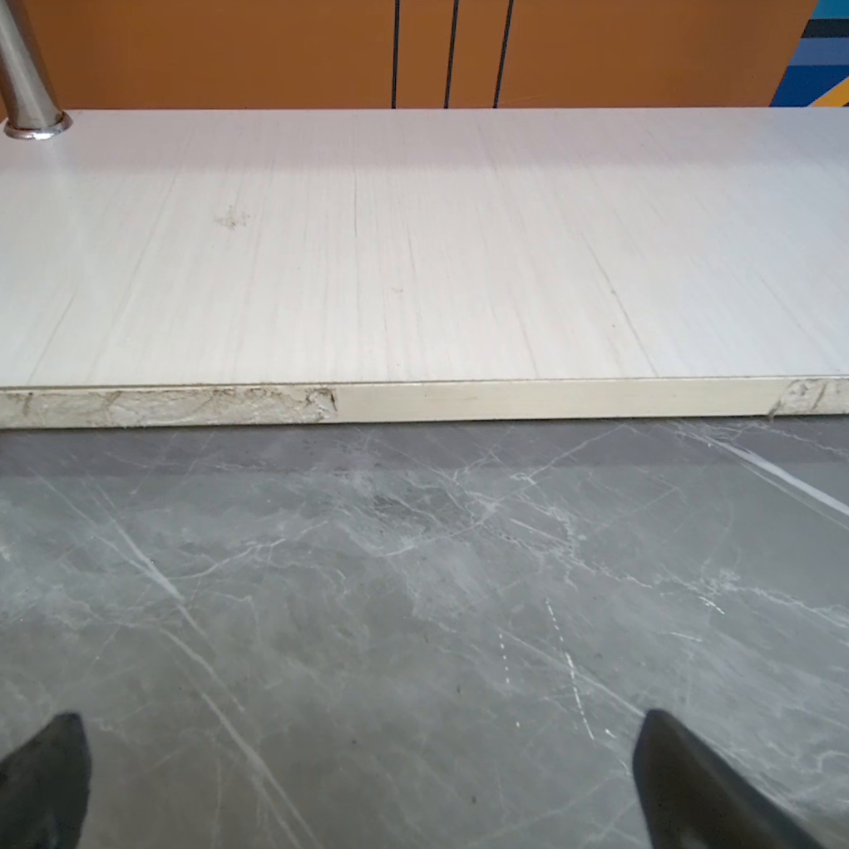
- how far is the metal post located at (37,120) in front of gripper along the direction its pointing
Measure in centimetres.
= 24.7
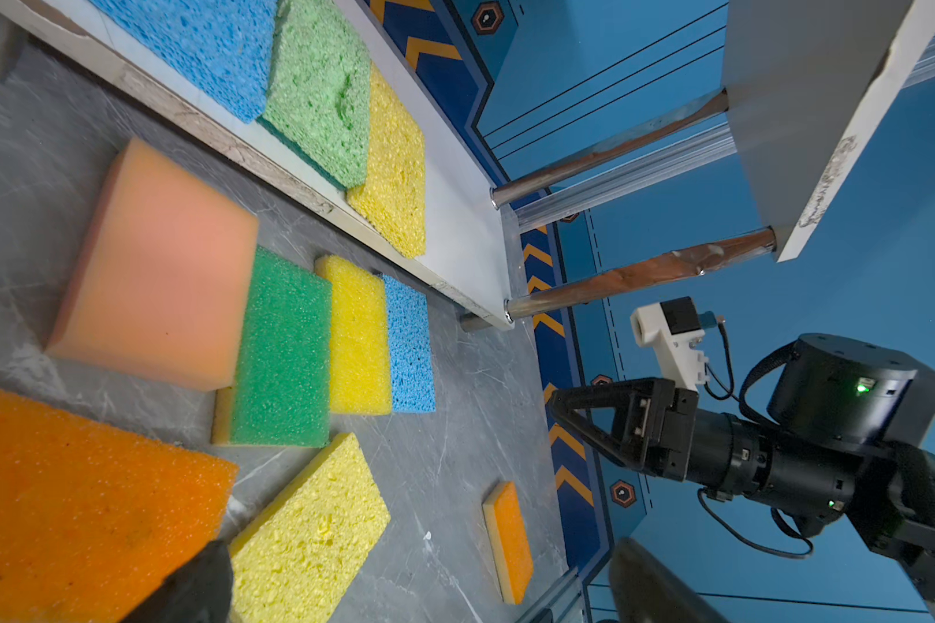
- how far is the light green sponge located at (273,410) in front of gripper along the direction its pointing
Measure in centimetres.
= 13.0
